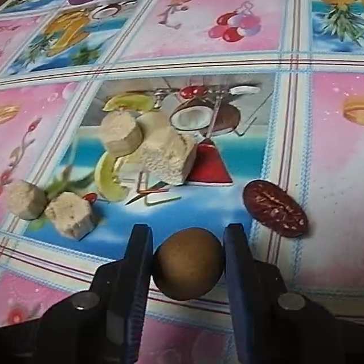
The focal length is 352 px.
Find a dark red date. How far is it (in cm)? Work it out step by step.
Location: (275, 208)
Opposite edges: (266, 227), (287, 192)
Apparent span = √((287 - 266)² + (227 - 192)²) = 41 px
Real span ≈ 1.7 cm
Distance from the camera = focal length × real span / apparent span = 352 × 1.7 / 41 = 14.6 cm
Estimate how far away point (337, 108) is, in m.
0.18
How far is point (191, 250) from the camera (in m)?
0.11
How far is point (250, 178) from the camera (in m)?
0.17
